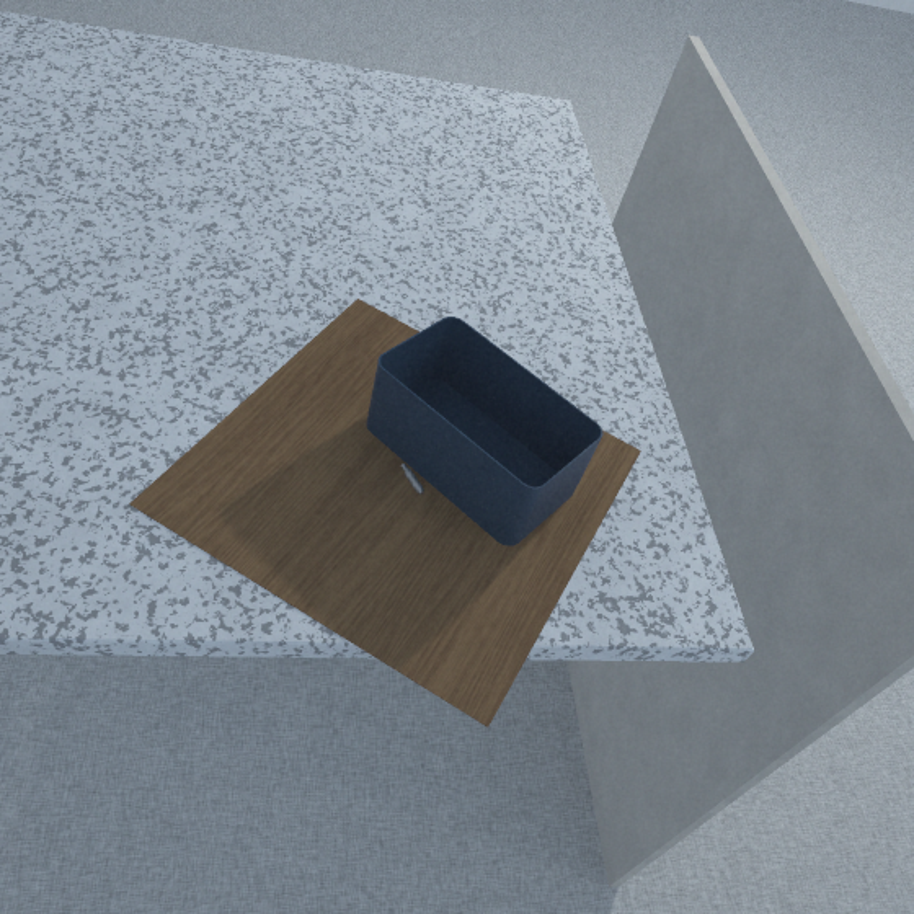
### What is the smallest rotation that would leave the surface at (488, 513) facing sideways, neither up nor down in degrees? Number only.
0

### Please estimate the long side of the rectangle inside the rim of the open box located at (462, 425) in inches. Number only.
8

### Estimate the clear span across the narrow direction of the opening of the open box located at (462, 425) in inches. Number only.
5

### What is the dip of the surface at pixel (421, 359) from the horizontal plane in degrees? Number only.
90

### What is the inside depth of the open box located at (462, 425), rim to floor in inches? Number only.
4

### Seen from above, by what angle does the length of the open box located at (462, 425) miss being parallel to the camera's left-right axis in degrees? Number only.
42

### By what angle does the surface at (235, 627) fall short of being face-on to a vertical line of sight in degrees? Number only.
0

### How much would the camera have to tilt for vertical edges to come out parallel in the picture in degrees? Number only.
49

